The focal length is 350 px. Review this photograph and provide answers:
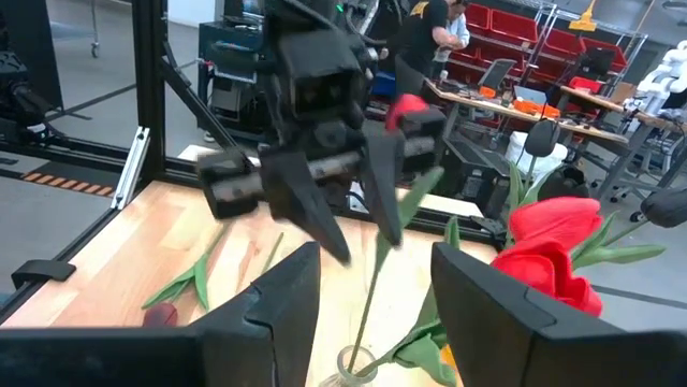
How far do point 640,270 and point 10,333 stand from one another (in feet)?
11.840

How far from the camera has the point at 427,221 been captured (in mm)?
748

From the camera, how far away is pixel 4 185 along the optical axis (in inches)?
70.12

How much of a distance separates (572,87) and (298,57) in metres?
4.388

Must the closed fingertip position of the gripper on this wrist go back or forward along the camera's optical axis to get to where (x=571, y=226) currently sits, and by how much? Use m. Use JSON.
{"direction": "forward", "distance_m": 0.081}

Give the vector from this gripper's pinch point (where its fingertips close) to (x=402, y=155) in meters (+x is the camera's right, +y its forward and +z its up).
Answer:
(0.030, 0.140, 0.047)

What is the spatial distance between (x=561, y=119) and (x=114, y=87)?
13.741 feet

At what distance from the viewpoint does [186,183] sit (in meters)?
0.679

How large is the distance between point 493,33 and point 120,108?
3.716 metres

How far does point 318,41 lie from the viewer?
229mm

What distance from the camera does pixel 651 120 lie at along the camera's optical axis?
9.420 feet

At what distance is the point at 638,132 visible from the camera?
3007 millimetres

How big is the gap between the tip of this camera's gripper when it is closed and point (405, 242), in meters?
0.595

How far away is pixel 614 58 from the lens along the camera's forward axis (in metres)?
3.711

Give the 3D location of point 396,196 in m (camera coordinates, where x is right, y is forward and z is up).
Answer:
(0.033, 0.226, -0.001)

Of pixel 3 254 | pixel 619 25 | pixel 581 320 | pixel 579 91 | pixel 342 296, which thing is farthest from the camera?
pixel 619 25

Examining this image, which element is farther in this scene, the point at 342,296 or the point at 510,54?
the point at 510,54

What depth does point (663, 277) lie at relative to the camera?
2681 mm

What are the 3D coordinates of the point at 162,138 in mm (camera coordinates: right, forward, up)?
(-340, 641, 105)

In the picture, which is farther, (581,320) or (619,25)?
(619,25)

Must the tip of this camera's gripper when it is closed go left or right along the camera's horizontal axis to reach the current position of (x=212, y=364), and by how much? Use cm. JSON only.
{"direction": "left", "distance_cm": 2.5}

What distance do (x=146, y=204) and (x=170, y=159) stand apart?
0.139 metres

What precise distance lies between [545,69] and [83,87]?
4.735 metres

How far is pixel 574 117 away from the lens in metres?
3.358

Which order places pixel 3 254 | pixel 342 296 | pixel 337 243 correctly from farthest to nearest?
pixel 3 254 → pixel 342 296 → pixel 337 243

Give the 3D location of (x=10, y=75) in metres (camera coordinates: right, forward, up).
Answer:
(-0.566, 0.579, 0.200)

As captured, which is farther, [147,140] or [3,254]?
[3,254]
